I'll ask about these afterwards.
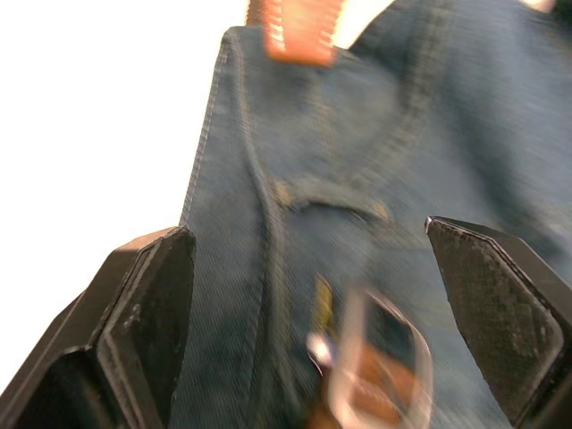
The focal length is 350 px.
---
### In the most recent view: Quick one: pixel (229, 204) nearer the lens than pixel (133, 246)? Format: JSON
{"answer": false}

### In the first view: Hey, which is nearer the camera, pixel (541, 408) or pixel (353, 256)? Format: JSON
{"answer": "pixel (541, 408)"}

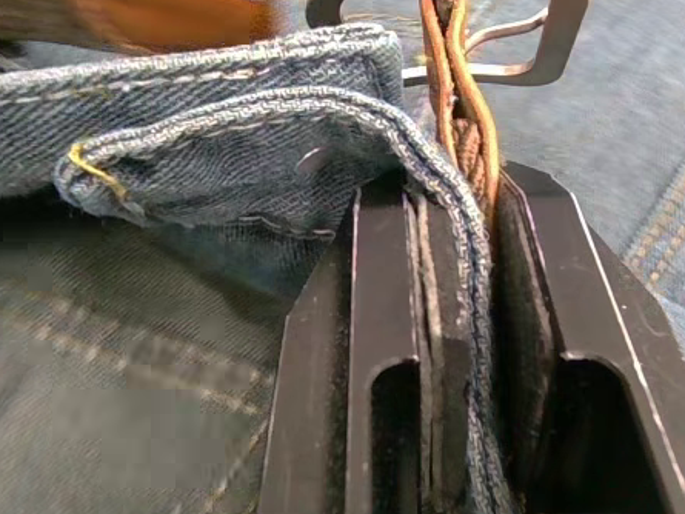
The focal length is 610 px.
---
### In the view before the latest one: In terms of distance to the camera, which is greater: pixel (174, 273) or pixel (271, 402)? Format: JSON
{"answer": "pixel (271, 402)"}

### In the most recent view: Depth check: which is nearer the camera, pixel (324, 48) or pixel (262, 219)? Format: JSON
{"answer": "pixel (324, 48)"}

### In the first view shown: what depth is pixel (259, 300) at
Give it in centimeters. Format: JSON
{"answer_cm": 13.6}

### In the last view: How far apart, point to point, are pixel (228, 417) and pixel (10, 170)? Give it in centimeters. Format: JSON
{"answer_cm": 5.2}

